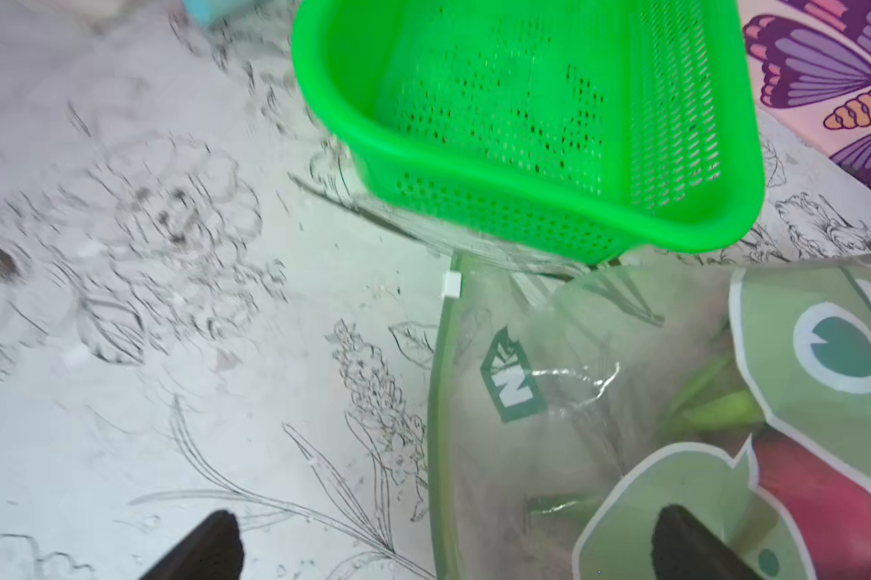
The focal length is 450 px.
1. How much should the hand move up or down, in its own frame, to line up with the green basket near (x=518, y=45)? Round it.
up by 0.08 metres
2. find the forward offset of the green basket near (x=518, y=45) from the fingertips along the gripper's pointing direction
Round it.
approx. 0.38 metres
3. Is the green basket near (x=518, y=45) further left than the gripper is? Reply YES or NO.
NO
